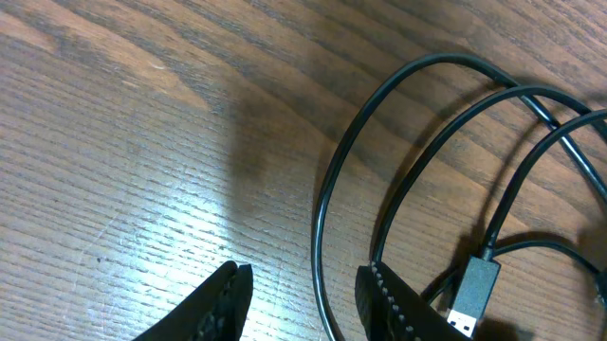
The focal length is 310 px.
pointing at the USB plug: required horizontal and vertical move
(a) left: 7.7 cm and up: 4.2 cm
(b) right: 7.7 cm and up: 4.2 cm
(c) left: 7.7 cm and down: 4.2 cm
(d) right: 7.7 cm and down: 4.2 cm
d
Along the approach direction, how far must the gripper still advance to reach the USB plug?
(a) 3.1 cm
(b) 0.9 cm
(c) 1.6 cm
a
